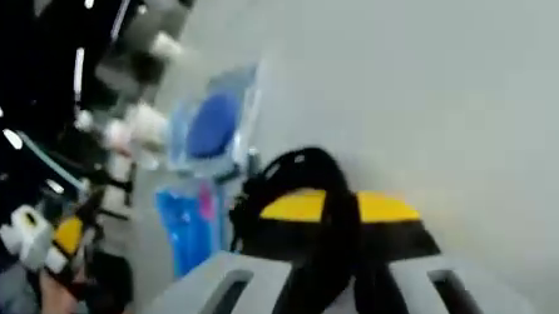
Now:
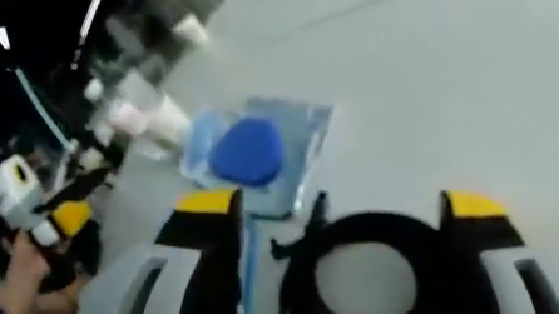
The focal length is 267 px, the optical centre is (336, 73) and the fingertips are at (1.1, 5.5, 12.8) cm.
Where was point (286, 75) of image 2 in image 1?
[236, 52]
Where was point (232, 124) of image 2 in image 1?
[199, 109]
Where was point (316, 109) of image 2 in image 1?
[250, 69]
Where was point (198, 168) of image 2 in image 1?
[180, 157]
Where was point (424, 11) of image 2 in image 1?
out of view
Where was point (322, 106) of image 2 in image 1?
[254, 65]
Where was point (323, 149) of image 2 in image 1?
[256, 100]
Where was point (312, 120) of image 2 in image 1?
[251, 79]
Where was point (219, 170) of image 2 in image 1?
[194, 151]
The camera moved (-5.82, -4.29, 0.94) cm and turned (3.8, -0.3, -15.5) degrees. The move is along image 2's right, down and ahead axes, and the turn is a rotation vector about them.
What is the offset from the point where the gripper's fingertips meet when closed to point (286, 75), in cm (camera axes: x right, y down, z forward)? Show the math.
In image 1: (236, 52)
Lens distortion: too large to triangulate
Depth ≈ 32.9 cm
Right of the camera = (x - centre x) * depth / focal length = (286 - 336) * 32.9 / 267 = -6.2 cm
Down from the camera = (y - centre y) * depth / focal length = (75 - 73) * 32.9 / 267 = 0.2 cm
From the fingertips = (right, down, depth) - fingertips = (-6.2, 0.2, 32.9) - (1.1, 5.5, 12.8) = (-7.3, -5.3, 20.1) cm
Between the fingers? no
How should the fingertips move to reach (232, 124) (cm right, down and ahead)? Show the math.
In image 1: (199, 109)
Lens distortion: too large to triangulate
Depth ≈ 29.8 cm
Right of the camera ≈ -12.4 cm
Down from the camera ≈ 6.1 cm
From the fingertips = (right, down, depth) - fingertips = (-12.4, 6.1, 29.8) - (1.1, 5.5, 12.8) = (-13.5, 0.6, 17.0) cm
Between the fingers? no
